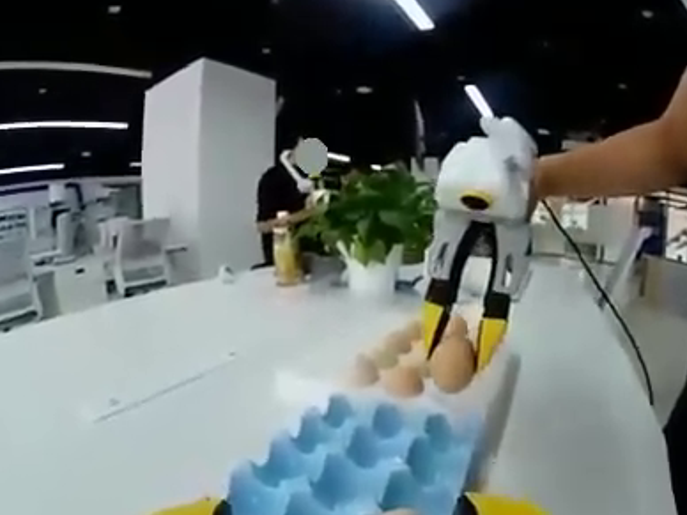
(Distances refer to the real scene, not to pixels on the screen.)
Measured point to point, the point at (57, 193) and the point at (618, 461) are 6.53 m apart.
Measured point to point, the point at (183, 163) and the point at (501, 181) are 3.36 m apart.
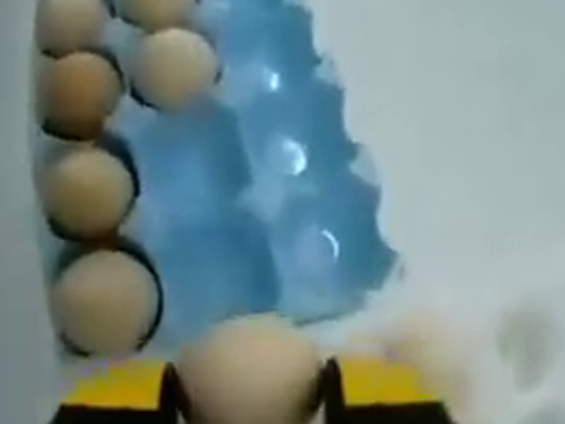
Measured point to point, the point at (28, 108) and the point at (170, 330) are 0.15 m apart.
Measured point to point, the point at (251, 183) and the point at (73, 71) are 0.09 m apart.
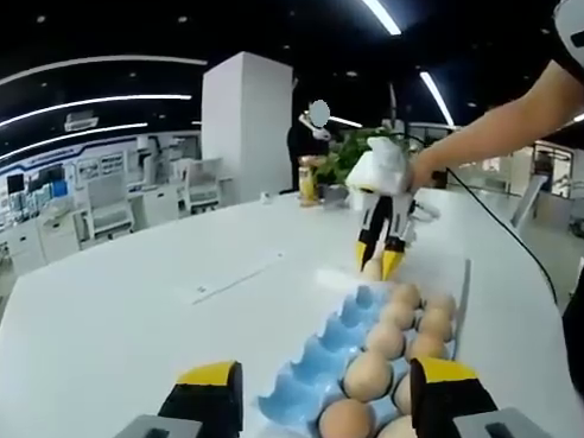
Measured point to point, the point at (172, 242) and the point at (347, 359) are 0.62 m apart.
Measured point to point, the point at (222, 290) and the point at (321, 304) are 0.17 m apart.
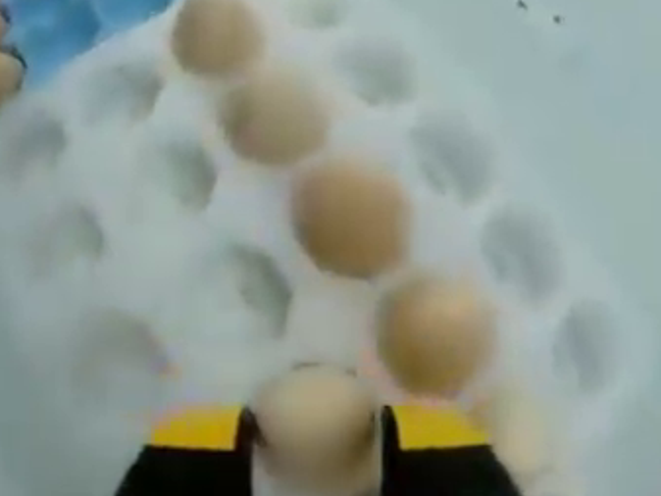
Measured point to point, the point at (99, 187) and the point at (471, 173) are 0.16 m apart.
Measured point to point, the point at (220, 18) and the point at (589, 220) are 0.21 m apart.
